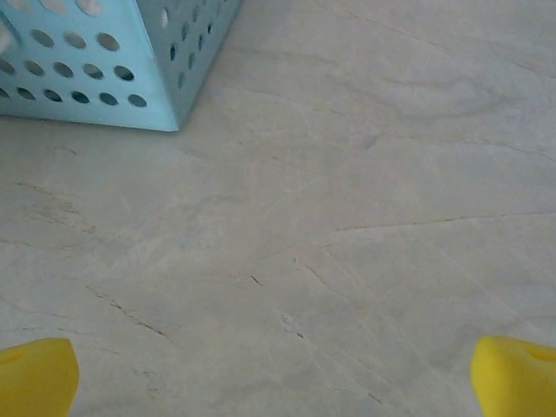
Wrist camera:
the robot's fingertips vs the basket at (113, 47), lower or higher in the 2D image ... lower
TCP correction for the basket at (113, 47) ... 6.3 cm left, 6.3 cm up
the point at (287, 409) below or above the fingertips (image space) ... below
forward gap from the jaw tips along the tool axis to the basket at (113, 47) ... 10.0 cm
